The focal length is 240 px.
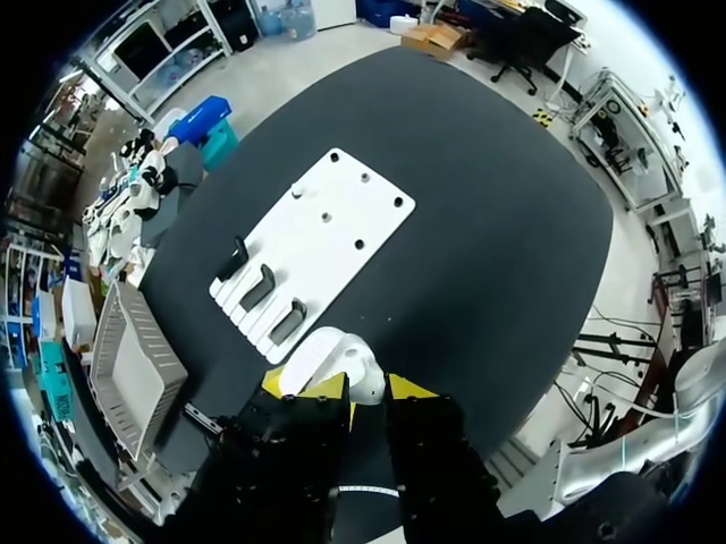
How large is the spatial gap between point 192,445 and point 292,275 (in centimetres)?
41.2

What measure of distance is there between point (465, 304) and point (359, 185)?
22.3cm

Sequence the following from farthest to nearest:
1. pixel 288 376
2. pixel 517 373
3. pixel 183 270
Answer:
pixel 183 270, pixel 517 373, pixel 288 376

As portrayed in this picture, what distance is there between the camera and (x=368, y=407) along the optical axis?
296 mm

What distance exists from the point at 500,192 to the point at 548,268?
14.7 centimetres

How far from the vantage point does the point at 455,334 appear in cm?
30.4

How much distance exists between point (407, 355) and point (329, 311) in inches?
4.68

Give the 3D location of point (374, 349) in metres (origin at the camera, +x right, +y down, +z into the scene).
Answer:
(0.009, 0.085, 0.305)

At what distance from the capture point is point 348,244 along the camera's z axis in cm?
31.1

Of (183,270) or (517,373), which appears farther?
(183,270)

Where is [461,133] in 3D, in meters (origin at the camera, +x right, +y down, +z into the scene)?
(0.162, -0.265, 0.334)

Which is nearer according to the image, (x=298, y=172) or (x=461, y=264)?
(x=461, y=264)

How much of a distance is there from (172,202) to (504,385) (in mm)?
878

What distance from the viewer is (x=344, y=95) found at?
0.349 metres

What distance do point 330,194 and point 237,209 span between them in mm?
158

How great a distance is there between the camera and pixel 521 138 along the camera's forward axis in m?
0.332

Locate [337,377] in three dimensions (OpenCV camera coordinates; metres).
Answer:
(-0.014, 0.042, 0.102)

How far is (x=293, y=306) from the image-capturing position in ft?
0.923

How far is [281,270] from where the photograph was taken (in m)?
0.310

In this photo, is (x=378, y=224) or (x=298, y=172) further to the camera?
(x=298, y=172)

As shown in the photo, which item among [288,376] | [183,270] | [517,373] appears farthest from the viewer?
[183,270]

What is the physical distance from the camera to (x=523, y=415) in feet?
0.936

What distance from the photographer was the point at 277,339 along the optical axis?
0.275m
